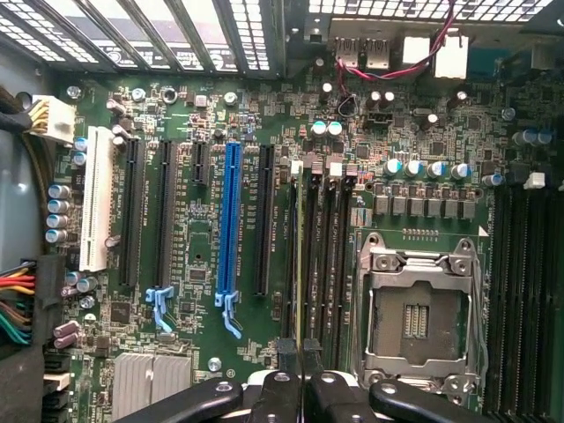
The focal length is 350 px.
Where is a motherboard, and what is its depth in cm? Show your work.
Location: (241, 216)
Edge pixels: (54, 250), (503, 237)
Span in the image = √((503 - 54)² + (250 - 237)²) = 449 px
True span ≈ 27.9 cm
Depth = focal length × true span / span in the image = 350 × 27.9 / 449 = 21.7 cm
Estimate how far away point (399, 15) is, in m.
0.175
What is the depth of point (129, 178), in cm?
21.0
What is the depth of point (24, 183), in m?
0.206
